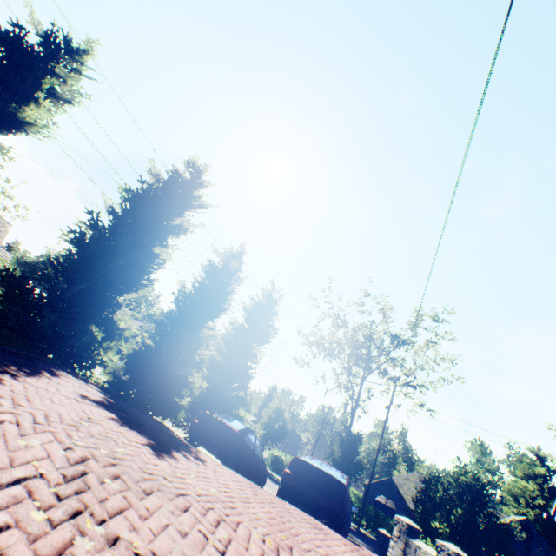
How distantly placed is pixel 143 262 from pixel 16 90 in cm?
622

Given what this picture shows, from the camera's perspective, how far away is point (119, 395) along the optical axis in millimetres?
11008

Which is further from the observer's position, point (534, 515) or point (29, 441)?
point (534, 515)

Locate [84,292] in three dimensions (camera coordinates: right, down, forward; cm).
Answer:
(-719, 53, 1034)

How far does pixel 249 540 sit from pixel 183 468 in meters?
1.85

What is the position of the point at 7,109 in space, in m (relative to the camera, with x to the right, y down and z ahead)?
(-7.24, -4.50, 7.44)

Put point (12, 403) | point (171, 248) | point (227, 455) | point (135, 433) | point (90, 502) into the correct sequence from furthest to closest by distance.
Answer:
1. point (171, 248)
2. point (227, 455)
3. point (135, 433)
4. point (12, 403)
5. point (90, 502)

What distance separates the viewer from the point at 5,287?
28.6 feet

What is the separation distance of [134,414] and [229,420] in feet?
15.5

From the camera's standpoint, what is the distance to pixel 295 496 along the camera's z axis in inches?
304

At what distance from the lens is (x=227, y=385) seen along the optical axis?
58.5ft

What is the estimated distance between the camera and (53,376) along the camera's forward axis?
602cm

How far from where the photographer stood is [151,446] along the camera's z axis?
478 cm

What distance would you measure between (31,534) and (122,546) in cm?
62

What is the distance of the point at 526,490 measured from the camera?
1951 inches

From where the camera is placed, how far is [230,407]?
1778 cm

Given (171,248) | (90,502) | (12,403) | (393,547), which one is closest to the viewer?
(90,502)

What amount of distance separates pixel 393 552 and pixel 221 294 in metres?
12.4

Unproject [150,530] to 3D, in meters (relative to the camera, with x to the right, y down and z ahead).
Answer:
(-1.08, 2.15, 2.37)

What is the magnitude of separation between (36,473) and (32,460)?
21 centimetres

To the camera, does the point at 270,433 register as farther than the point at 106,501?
Yes

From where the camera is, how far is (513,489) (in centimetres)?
5609

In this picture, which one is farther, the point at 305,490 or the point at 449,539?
the point at 449,539
